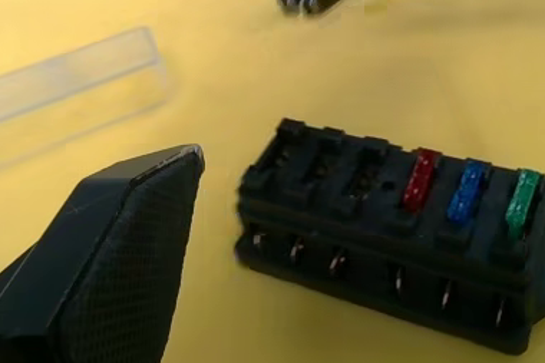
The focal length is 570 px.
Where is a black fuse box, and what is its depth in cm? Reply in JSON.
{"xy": [445, 243], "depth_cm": 14.4}
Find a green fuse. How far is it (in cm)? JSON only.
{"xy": [518, 210], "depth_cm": 14.1}
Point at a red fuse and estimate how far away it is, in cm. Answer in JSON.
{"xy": [419, 181], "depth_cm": 15.6}
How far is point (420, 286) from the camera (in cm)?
15.5
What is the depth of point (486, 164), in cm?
15.8
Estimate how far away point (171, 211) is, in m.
0.088
